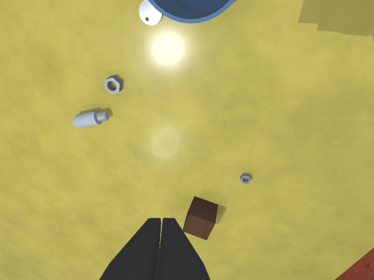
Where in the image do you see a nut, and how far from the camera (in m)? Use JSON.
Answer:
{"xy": [110, 88], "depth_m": 0.334}

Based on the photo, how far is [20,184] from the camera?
18.40 inches

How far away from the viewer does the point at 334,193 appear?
351 millimetres

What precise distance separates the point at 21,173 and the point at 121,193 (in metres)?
0.180

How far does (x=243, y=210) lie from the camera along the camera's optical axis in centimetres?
39.5

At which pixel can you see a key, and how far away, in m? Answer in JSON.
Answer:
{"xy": [150, 13], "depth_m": 0.283}

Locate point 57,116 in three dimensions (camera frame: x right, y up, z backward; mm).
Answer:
(-184, 33, -379)

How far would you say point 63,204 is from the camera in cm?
47.1

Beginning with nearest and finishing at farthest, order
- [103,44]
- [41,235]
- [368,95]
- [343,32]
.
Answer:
1. [343,32]
2. [368,95]
3. [103,44]
4. [41,235]

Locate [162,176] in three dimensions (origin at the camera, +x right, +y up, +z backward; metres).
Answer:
(-0.037, -0.054, -0.395)

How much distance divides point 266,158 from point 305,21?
16.4 centimetres

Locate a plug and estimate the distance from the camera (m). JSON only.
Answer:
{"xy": [90, 118], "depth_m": 0.347}

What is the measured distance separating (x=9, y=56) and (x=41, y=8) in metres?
0.086

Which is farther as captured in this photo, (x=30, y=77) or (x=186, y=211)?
(x=186, y=211)

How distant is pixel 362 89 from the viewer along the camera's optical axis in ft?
0.924

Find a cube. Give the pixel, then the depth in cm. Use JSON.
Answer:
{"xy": [200, 218], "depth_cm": 36.9}

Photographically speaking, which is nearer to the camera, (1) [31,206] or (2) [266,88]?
(2) [266,88]

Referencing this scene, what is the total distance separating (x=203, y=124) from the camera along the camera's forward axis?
33.9 centimetres

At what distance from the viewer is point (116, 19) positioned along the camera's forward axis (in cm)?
29.7

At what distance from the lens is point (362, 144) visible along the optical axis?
1.020 ft

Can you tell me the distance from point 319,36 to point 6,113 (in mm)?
424
